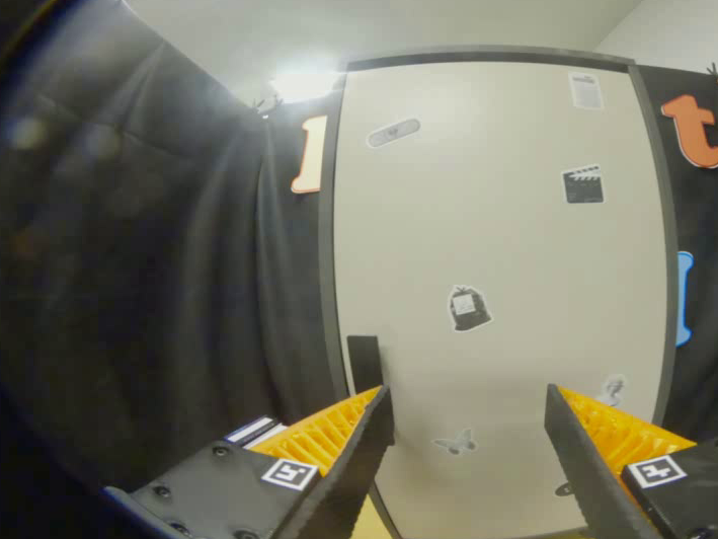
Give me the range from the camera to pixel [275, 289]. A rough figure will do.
106cm
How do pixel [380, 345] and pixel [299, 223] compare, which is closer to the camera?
Pixel [380, 345]
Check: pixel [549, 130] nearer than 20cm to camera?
No
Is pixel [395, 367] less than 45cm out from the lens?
Yes
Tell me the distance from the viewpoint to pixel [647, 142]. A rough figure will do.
22cm
